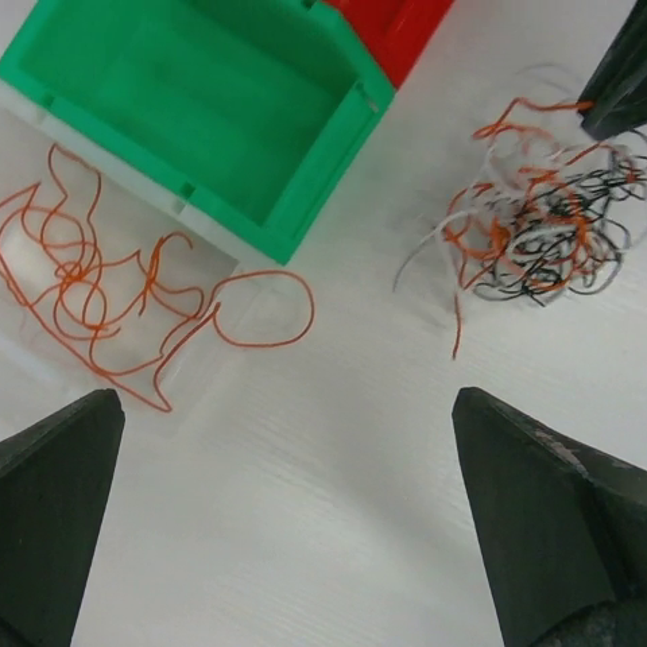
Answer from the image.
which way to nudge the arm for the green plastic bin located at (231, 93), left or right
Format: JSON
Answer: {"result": "left"}
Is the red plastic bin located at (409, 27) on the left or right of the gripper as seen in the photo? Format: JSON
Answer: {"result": "right"}
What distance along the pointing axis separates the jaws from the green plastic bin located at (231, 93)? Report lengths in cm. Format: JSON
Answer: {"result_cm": 26.9}
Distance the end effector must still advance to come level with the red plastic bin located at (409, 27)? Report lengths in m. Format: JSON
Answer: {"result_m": 0.249}
